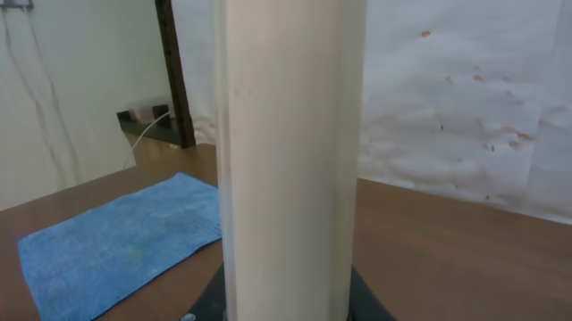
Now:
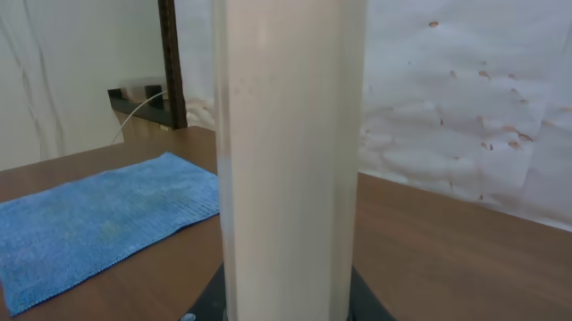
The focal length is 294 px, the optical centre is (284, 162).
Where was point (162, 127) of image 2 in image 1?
[171, 145]
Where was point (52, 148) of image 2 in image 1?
[68, 176]
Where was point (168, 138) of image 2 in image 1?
[178, 158]
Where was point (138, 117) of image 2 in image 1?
[148, 137]
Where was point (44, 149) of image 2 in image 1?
[60, 177]
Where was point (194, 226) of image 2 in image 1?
[211, 246]
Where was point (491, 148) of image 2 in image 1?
[492, 149]
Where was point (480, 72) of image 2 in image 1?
[474, 77]
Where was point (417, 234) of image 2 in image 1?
[426, 239]
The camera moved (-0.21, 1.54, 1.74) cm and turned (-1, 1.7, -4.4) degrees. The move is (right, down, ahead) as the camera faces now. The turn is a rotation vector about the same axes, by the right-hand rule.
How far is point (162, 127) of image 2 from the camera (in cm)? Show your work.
Match in image 1: (171, 145)
Lens distortion: small
Without the rotation = (171, 145) rotated by (1, -1.7, 4.4) degrees = (163, 131)
Shift in y = 131 - 127 = 4 px, too small to triangulate
Estimated depth ≈ 118.1 cm
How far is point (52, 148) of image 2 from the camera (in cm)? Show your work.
Match in image 1: (68, 176)
Lens distortion: small
Without the rotation = (68, 176) rotated by (1, -1.7, 4.4) degrees = (54, 154)
Shift in y = 154 - 148 = 6 px, too small to triangulate
Estimated depth ≈ 139.9 cm
